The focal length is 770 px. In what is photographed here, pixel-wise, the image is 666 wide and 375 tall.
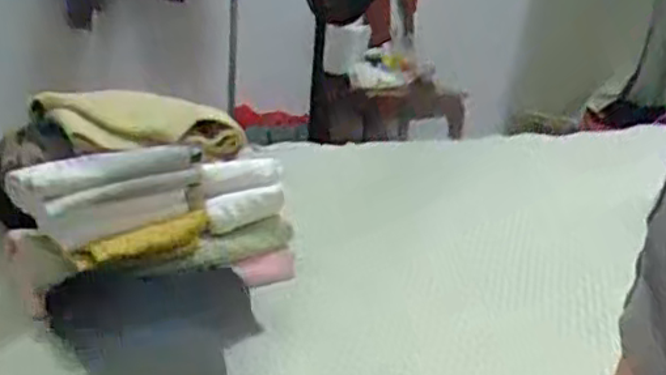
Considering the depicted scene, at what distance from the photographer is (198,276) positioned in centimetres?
99.5

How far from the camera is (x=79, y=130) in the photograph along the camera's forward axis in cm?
102.8

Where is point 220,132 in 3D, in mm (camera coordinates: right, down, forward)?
(-154, -75, 1058)

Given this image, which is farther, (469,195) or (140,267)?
(469,195)

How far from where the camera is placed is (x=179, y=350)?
1.012 meters

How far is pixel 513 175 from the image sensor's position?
62.70 inches

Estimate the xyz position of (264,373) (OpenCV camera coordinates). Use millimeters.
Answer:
(-74, 201, 834)

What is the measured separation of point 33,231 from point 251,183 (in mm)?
282

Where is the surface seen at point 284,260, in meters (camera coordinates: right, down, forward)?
(-0.069, 0.105, 1.099)

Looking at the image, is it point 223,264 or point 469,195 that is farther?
point 469,195

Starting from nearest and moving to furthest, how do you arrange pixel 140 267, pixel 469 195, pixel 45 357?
pixel 45 357 → pixel 140 267 → pixel 469 195

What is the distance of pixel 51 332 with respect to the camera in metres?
0.881

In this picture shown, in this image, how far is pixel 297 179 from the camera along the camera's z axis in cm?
111.2

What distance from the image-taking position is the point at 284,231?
1083 mm

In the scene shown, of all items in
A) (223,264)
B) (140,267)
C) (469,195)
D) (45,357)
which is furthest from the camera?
(469,195)

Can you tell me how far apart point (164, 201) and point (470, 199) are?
0.843 meters

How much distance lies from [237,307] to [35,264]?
27.0 centimetres

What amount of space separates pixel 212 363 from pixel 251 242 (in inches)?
6.87

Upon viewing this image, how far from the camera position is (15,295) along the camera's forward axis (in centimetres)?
102.2

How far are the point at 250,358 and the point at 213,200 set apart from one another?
23.8cm

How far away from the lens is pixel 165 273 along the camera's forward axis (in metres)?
0.962

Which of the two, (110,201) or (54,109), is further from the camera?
(54,109)

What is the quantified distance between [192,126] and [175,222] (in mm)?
199
